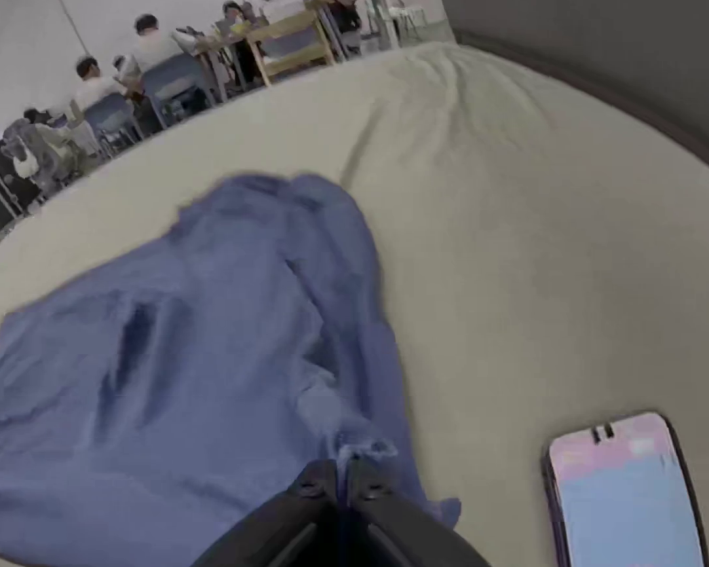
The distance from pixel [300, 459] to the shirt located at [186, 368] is 14.4 centimeters.
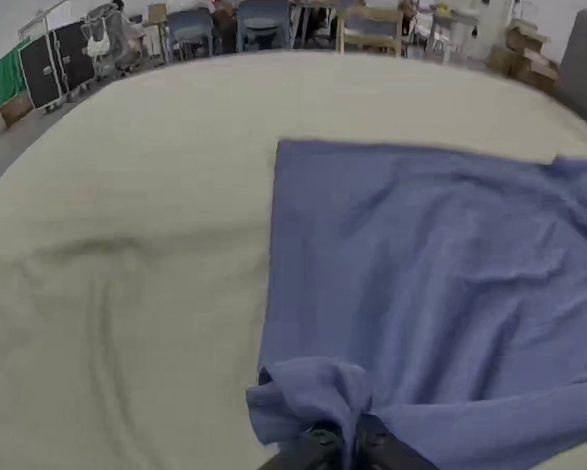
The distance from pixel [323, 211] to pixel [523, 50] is 610.1 centimeters.
